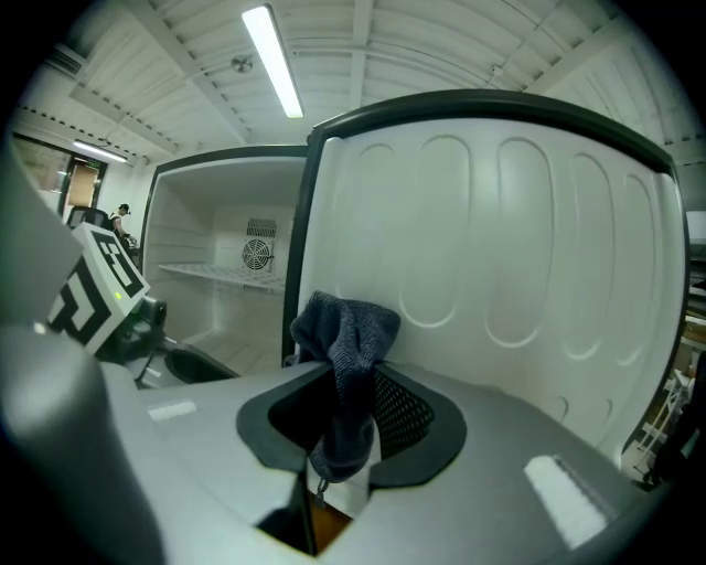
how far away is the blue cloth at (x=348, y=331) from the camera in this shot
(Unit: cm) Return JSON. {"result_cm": 10.2}
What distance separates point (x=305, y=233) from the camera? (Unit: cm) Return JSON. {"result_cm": 15.5}
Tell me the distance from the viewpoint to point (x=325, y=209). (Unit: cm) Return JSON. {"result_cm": 14.0}
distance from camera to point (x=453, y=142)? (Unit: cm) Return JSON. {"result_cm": 9.6}
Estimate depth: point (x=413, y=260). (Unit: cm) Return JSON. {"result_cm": 11.7}
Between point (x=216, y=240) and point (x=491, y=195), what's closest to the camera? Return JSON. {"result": "point (x=491, y=195)"}
